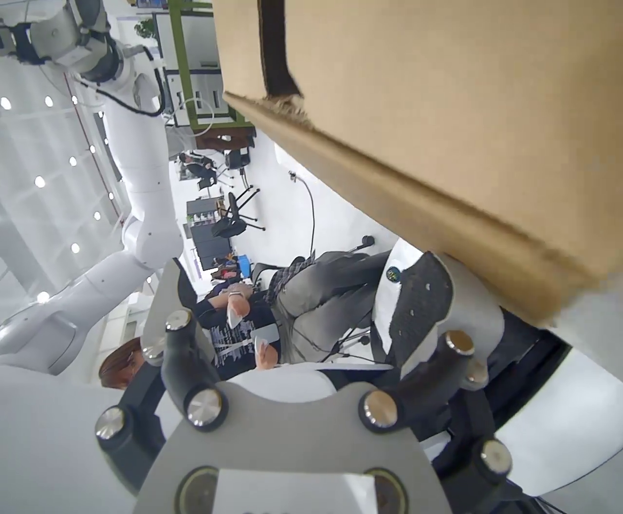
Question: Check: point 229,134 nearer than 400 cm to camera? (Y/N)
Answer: Y

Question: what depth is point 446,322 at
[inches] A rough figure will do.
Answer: 3 in

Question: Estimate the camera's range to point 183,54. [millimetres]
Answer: 1294 mm

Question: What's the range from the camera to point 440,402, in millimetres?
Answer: 61 mm

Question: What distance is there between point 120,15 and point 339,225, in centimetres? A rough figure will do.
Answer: 531 cm

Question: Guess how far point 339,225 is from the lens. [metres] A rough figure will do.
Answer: 1.62 m

